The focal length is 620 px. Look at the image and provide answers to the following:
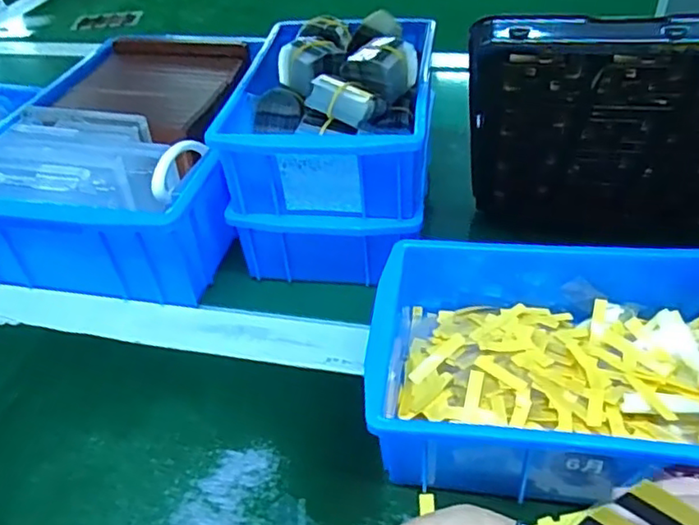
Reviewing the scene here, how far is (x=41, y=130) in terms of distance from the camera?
488mm

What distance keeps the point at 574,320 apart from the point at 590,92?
0.446 ft

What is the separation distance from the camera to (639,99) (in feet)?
1.033

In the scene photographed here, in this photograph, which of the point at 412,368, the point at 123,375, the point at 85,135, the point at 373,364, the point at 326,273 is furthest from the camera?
the point at 85,135

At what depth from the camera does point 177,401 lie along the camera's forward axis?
0.376m

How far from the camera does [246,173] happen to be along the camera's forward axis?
391 mm

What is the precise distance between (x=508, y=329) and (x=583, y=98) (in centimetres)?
13.3

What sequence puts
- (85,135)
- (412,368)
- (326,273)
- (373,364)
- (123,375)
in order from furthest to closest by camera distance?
(85,135), (326,273), (123,375), (412,368), (373,364)

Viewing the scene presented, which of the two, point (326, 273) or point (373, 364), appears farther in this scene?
point (326, 273)

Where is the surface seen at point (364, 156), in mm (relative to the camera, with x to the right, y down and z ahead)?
(9, -63, 369)

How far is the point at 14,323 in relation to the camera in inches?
17.00

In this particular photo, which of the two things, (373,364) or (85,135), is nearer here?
(373,364)

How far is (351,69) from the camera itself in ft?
1.379

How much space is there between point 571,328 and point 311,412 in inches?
6.40

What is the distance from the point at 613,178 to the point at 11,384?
16.29 inches

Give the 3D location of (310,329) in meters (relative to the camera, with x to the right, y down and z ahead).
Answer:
(-0.027, 0.045, 0.418)

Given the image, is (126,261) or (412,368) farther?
(126,261)

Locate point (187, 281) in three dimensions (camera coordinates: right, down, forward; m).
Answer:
(-0.111, 0.013, 0.423)

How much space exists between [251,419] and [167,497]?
0.200 feet

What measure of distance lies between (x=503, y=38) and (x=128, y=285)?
0.981 feet

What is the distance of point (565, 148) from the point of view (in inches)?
15.14

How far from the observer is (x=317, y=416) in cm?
36.0

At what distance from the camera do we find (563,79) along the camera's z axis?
30.8 cm
